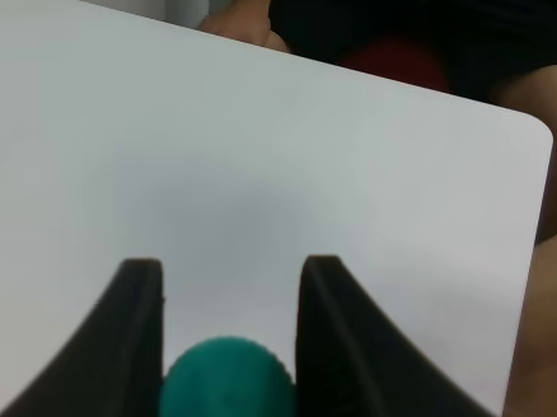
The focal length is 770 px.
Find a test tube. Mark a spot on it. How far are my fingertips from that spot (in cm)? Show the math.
Where the fingertips would meet: at (232, 312), depth ≈ 12.4 cm
Test tube: at (226, 387), depth ≈ 11.4 cm
Forward = object depth - fingertip depth = 11.4 - 12.4 = -1.0 cm
Right of the fingertips ≈ -0.1 cm
Down from the fingertips ≈ 0.9 cm
Straight-line distance = sqrt(forward^2 + right^2 + down^2) = sqrt((-1.0)^2 + (-0.1)^2 + 0.9^2) = 1.3 cm
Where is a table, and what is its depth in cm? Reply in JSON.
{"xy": [181, 160], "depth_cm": 62.3}
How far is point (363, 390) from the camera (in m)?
0.084
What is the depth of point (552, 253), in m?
1.392
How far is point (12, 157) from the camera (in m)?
0.625
